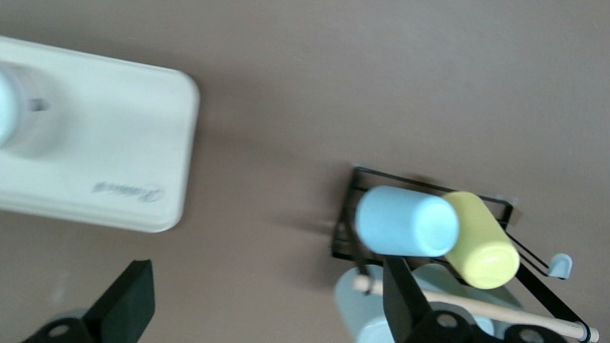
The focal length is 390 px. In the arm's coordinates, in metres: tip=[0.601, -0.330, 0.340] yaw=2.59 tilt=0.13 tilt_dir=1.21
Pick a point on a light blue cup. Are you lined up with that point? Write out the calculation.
Light blue cup: pixel (407, 220)
Spot straight below the gripper: (280, 108)
Offset right in the picture: about 0.121 m
Offset up in the picture: about -0.080 m
Picture right, in the arm's axes = (cos(yaw), sin(yaw)) = (cos(2.59), sin(2.59)) = (-0.852, 0.524)
Picture up, in the arm's axes = (-sin(yaw), cos(yaw)) = (-0.524, -0.852)
Move = offset right * picture right + offset up * picture up = 0.121 * (-0.852, 0.524) + (-0.080) * (-0.524, -0.852) = (-0.061, 0.132) m
New position = tip + move = (0.601, -0.330) + (-0.061, 0.132) = (0.540, -0.198) m
Length of the move = sqrt((-0.061)^2 + 0.132^2) = 0.145 m
Lined up (within 0.02 m)? 0.145 >= 0.02, so no
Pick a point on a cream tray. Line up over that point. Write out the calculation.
Cream tray: pixel (122, 154)
Spot straight below the gripper: (280, 108)
Offset right in the picture: about -0.207 m
Offset up in the picture: about -0.056 m
Picture right, in the arm's axes = (cos(yaw), sin(yaw)) = (cos(2.59), sin(2.59)) = (-0.852, 0.524)
Picture up, in the arm's axes = (-sin(yaw), cos(yaw)) = (-0.524, -0.852)
Move = offset right * picture right + offset up * picture up = -0.207 * (-0.852, 0.524) + (-0.056) * (-0.524, -0.852) = (0.206, -0.061) m
New position = tip + move = (0.601, -0.330) + (0.206, -0.061) = (0.807, -0.391) m
Length of the move = sqrt(0.206^2 + (-0.061)^2) = 0.215 m
Lined up before moving (within 0.02 m)? 0.215 >= 0.02, so no
